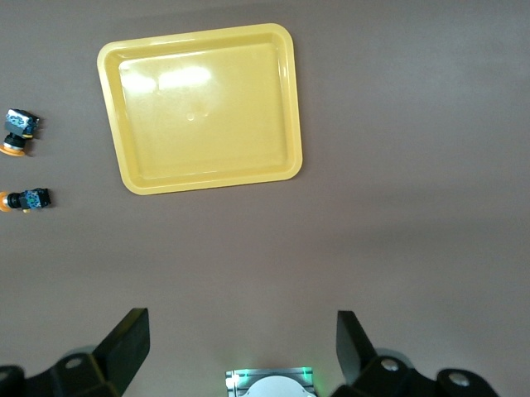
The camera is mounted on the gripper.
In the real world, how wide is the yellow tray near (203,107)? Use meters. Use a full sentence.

Width-wise, the yellow tray near (203,107) comes in at 0.336 meters.

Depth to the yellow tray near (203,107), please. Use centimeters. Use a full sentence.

The estimated depth of the yellow tray near (203,107) from the camera is 58.7 centimeters.

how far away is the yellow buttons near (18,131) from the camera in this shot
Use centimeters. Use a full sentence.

The distance between the lens and the yellow buttons near (18,131) is 56.5 centimeters.

